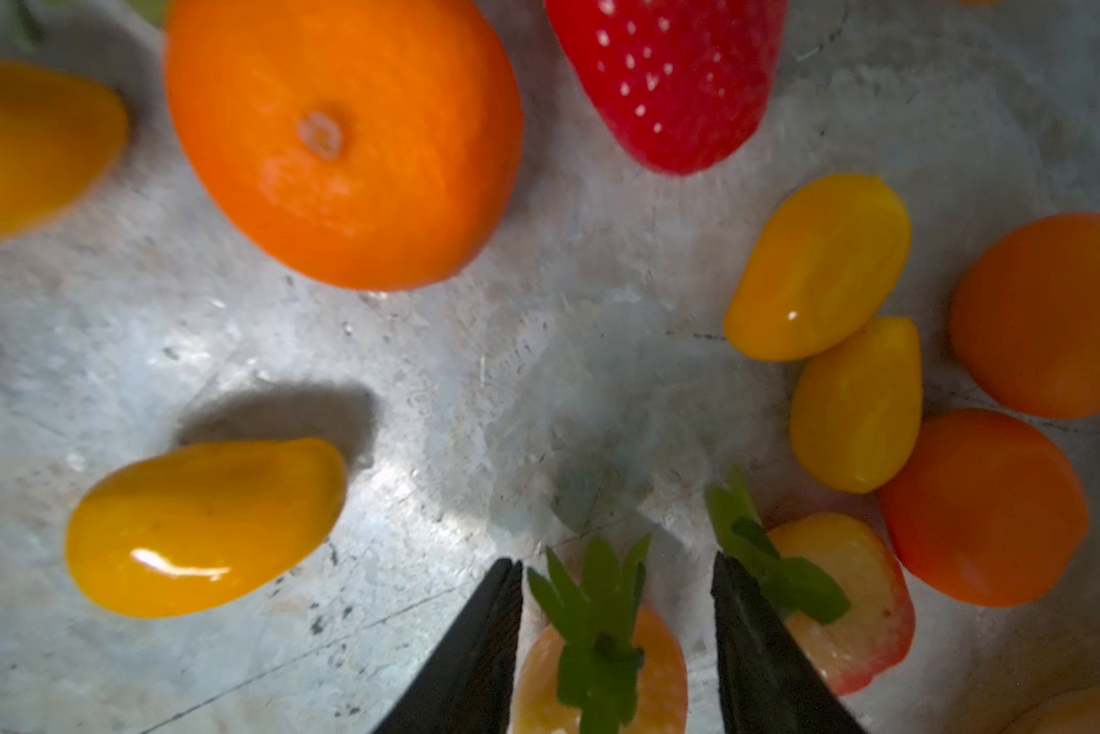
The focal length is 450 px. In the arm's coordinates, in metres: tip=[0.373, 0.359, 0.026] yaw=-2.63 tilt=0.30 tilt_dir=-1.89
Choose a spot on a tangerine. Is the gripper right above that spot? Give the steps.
Tangerine: at (342, 91)
Where the gripper would land: (594, 531)
Gap right in the image ≈ -0.034 m
Gap up in the image ≈ 0.084 m
Image right, in the arm's axes = (cos(yaw), sin(yaw)) = (cos(-2.63), sin(-2.63)) = (-0.872, -0.490)
Image up, in the arm's axes = (-sin(yaw), cos(yaw)) = (0.490, -0.872)
Move = gap right × image right + gap up × image up = -0.034 × (-0.872, -0.490) + 0.084 × (0.490, -0.872) = (0.071, -0.057) m
New position = tip + move = (0.373, 0.359) + (0.071, -0.057) = (0.444, 0.302) m
Length of the move = √(0.071² + (-0.057)²) = 0.091 m
Lined up (within 0.02 m)? 0.091 ≥ 0.02, so no
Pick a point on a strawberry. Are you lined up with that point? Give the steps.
Strawberry: at (664, 1)
Where the gripper would land: (594, 531)
Gap right in the image ≈ 0.003 m
Gap up in the image ≈ 0.096 m
Image right, in the arm's axes = (cos(yaw), sin(yaw)) = (cos(-2.63), sin(-2.63)) = (-0.872, -0.490)
Image up, in the arm's axes = (-sin(yaw), cos(yaw)) = (0.490, -0.872)
Move = gap right × image right + gap up × image up = 0.003 × (-0.872, -0.490) + 0.096 × (0.490, -0.872) = (0.044, -0.085) m
New position = tip + move = (0.373, 0.359) + (0.044, -0.085) = (0.417, 0.274) m
Length of the move = √(0.044² + (-0.085)²) = 0.096 m
Lined up (within 0.02 m)? 0.096 ≥ 0.02, so no
